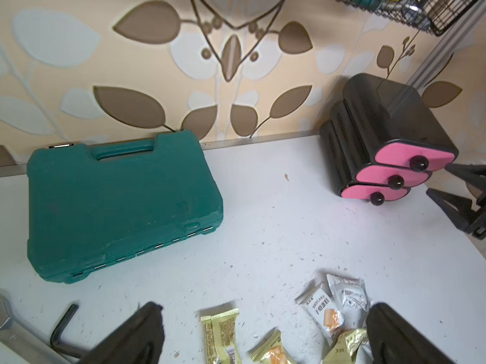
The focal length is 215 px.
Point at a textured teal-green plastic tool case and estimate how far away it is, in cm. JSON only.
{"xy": [120, 207], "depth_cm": 30.7}
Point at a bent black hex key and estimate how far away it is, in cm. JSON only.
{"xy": [59, 330], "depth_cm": 26.0}
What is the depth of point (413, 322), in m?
0.41
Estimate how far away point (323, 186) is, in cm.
52.1
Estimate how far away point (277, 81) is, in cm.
45.7
